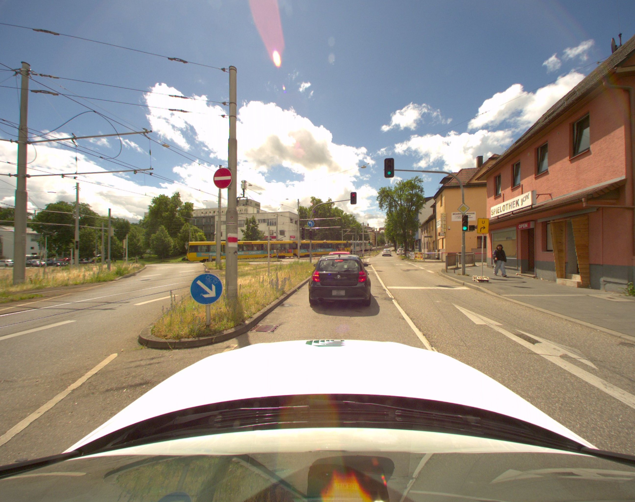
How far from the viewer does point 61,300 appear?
798 cm

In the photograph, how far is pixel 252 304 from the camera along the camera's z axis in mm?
6130

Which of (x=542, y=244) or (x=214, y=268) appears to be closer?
(x=542, y=244)

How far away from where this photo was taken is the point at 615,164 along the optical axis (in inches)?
287

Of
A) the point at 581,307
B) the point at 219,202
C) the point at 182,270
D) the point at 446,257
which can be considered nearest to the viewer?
the point at 581,307

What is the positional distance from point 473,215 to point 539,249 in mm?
17800

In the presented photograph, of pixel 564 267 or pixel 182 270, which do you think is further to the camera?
pixel 182 270

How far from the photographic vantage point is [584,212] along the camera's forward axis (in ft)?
27.5

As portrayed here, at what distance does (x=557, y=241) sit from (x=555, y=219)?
1.05m

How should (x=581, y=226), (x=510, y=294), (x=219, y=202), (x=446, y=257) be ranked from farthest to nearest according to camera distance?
1. (x=219, y=202)
2. (x=446, y=257)
3. (x=581, y=226)
4. (x=510, y=294)

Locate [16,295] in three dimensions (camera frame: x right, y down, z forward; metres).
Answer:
(-11.71, 1.75, 9.11)

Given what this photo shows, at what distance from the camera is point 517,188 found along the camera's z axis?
42.2ft

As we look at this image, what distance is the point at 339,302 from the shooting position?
6664 mm

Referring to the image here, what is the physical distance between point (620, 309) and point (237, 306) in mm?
8909

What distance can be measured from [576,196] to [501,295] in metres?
4.34

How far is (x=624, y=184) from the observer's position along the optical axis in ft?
23.1

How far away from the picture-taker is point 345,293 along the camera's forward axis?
234 inches

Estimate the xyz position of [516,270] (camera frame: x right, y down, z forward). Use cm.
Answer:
(1060, 114, 1296)

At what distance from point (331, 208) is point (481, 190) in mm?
53262

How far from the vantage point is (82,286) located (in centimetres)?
1146

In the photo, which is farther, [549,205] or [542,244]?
[542,244]

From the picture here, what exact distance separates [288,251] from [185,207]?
4955 cm

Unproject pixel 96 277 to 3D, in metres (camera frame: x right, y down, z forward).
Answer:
(-12.17, 1.48, 12.83)
